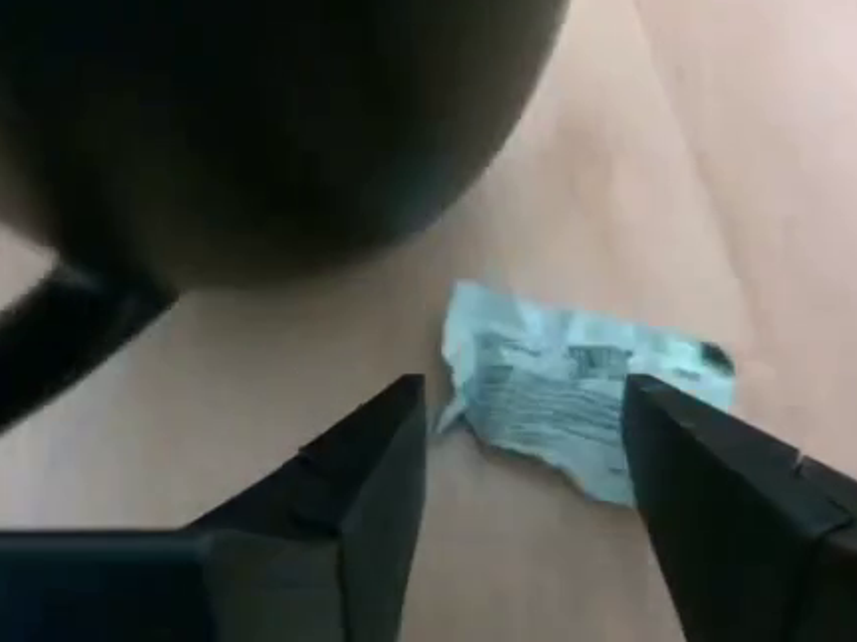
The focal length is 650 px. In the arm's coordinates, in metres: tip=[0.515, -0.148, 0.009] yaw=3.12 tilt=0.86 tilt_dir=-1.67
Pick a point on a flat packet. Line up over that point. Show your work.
Flat packet: pixel (587, 390)
Spot straight below the gripper: (520, 403)
Gap right in the image ≈ 0.012 m
Gap up in the image ≈ 0.003 m
Image right, in the arm's axes = (cos(yaw), sin(yaw)) = (cos(3.12), sin(3.12)) = (-1.000, 0.022)
Image up, in the arm's axes = (-sin(yaw), cos(yaw)) = (-0.022, -1.000)
Move = gap right × image right + gap up × image up = 0.012 × (-1.000, 0.022) + 0.003 × (-0.022, -1.000) = (-0.012, -0.003) m
Goal = tip + move = (0.515, -0.148) + (-0.012, -0.003) = (0.503, -0.151) m
Distance to move = √((-0.012)² + (-0.003)²) = 0.012 m
Lined up before the move (within 0.02 m)? 0.012 < 0.02, so yes
